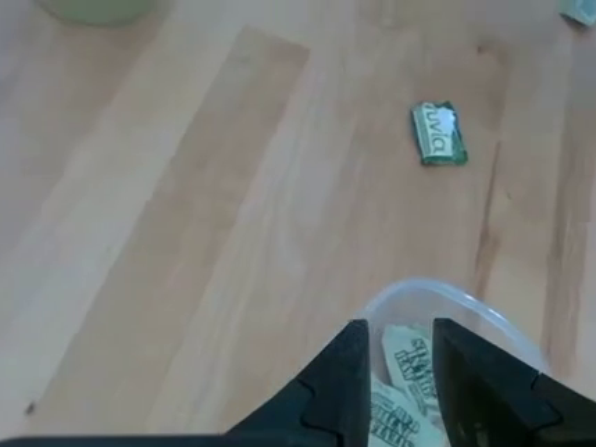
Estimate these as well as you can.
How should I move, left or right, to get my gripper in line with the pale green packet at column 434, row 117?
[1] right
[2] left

[1] right

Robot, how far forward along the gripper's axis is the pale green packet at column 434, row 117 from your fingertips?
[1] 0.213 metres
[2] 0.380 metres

[1] 0.213 metres

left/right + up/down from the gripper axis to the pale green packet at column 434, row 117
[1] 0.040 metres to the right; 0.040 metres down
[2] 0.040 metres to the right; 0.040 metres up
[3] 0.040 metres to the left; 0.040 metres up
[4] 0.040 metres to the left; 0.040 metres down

[2] 0.040 metres to the right; 0.040 metres up

